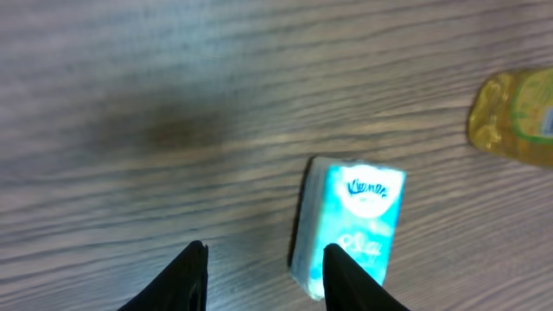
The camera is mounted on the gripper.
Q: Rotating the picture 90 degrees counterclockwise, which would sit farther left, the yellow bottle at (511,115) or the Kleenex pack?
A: The yellow bottle.
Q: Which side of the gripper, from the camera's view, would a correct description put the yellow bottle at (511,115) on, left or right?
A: Right.
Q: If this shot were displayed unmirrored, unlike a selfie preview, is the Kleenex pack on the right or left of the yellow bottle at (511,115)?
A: Left.
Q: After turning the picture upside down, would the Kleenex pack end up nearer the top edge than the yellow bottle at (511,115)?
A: Yes.
